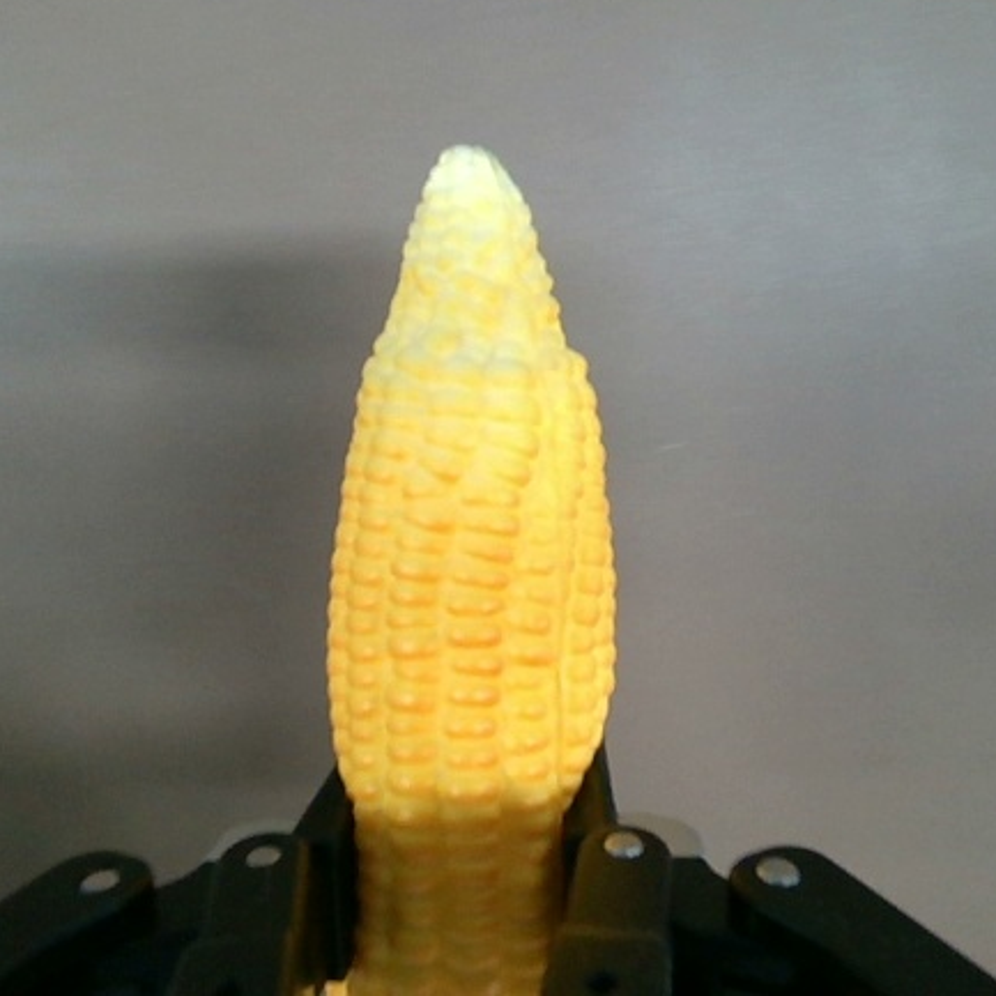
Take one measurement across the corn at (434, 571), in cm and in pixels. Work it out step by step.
Physical size ≈ 4.3 cm
Opposite edges: (332, 571), (613, 571)
Size in the image = 613 − 332 = 281 px
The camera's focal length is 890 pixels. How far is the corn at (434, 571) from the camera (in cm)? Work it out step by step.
Depth = focal length × physical size ÷ size in the image = 890 × 4.3 ÷ 281 = 13.6 cm
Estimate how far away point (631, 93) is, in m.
0.28
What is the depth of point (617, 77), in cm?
27.5
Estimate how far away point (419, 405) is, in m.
0.13
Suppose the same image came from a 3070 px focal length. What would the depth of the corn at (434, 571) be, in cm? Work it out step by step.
Depth = focal length × physical size ÷ size in the image = 3070 × 4.3 ÷ 281 = 47.0 cm
